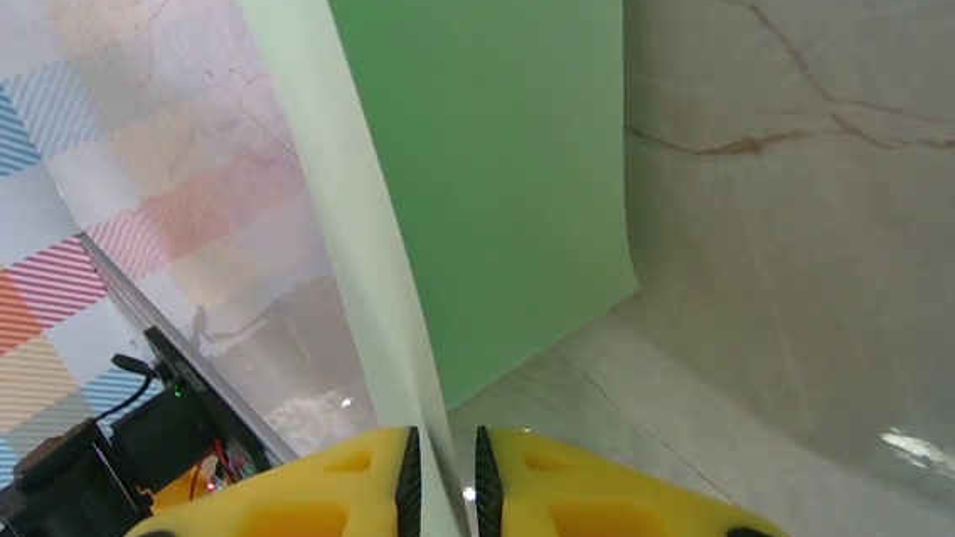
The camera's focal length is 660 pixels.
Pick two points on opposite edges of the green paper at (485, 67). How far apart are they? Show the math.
True size: about 3.2 cm
Edges: (362, 105), (623, 26)
Size in the image = sqrt((623 - 362)^2 + (105 - 26)^2) = 273 px
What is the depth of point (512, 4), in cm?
7.2
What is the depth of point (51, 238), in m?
0.693
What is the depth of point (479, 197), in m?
0.082
